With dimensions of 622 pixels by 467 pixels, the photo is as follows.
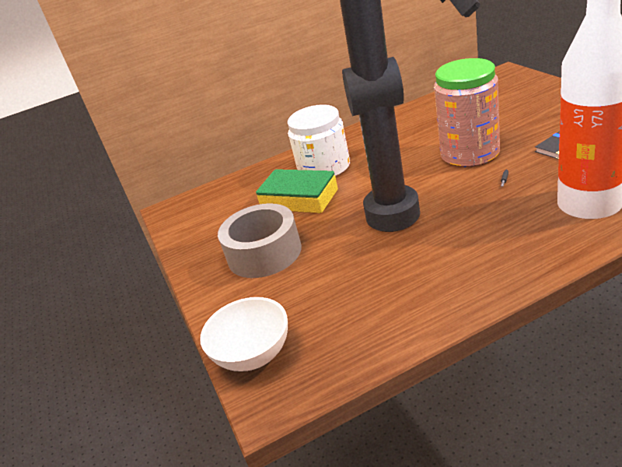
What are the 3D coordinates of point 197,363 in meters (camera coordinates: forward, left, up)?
(1.878, 0.365, -0.418)

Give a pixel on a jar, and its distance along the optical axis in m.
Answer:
(319,139), 0.888 m

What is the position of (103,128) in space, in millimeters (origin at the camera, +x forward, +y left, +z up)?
(1011, 360, 182)

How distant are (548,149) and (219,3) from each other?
592 millimetres

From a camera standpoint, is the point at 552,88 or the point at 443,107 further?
the point at 552,88

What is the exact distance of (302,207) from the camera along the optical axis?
0.863 metres

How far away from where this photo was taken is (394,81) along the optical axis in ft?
2.209

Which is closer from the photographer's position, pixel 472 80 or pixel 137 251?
pixel 472 80

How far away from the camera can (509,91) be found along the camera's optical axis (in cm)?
105.8

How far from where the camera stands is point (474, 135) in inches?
32.99

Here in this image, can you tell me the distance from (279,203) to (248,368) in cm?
33.0

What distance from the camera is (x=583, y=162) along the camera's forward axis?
679mm

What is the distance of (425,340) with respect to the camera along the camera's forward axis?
2.009 feet

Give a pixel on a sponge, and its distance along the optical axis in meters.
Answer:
[298, 189], 0.861 meters

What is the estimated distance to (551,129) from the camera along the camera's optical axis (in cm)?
91.4

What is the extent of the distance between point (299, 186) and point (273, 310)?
26.2 cm

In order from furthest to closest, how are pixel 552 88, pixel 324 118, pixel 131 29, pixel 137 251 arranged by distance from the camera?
pixel 137 251 > pixel 552 88 > pixel 131 29 > pixel 324 118

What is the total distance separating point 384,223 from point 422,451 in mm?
899

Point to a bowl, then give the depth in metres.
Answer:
(245, 334), 0.671 metres

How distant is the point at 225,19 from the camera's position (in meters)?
1.014
